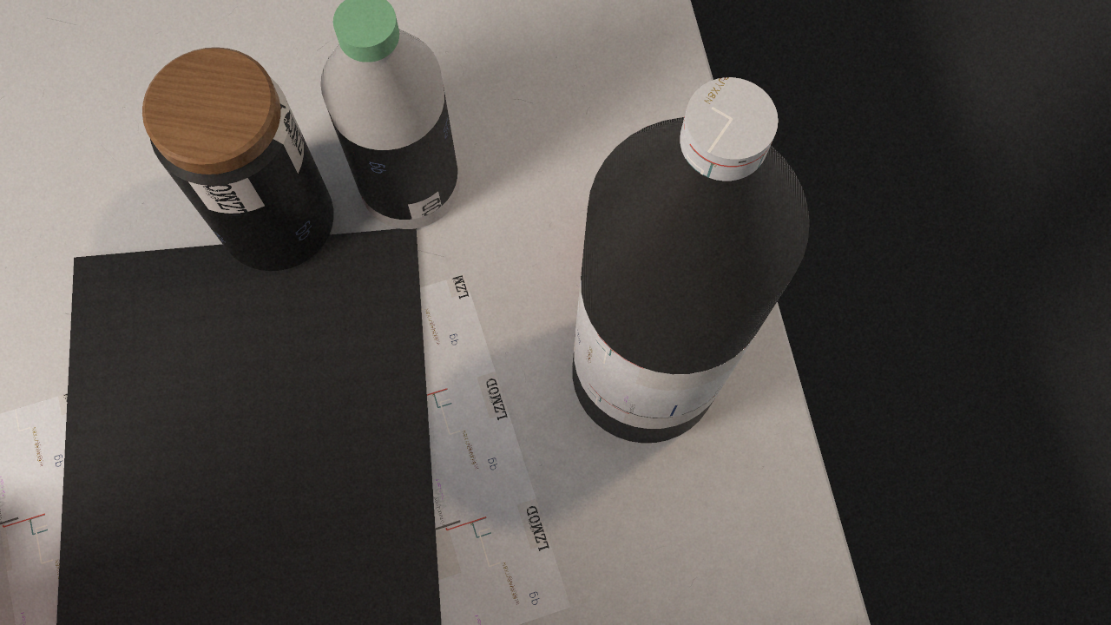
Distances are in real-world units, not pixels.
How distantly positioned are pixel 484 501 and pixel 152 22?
0.40 metres

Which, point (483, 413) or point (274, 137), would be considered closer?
point (274, 137)

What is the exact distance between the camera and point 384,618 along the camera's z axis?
0.59 meters

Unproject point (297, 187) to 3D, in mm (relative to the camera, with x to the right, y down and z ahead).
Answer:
(-142, -68, 578)

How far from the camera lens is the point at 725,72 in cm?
158.7

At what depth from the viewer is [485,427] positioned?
0.62 meters

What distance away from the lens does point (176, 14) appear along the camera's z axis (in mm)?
713

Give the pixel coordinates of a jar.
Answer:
(239, 156)

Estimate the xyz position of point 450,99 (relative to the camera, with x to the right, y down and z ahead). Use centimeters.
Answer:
(-6.9, -14.1, 69.5)

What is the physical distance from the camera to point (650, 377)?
0.49m

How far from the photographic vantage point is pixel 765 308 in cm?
41.5

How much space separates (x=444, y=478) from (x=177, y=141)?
0.783 feet

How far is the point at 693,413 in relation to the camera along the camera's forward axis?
1.878ft

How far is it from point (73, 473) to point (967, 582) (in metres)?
0.85

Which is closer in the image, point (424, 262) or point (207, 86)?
point (207, 86)

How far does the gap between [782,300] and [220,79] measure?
3.647ft

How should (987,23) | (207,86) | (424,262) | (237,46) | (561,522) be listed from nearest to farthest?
(207,86)
(561,522)
(424,262)
(237,46)
(987,23)

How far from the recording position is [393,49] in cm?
51.1
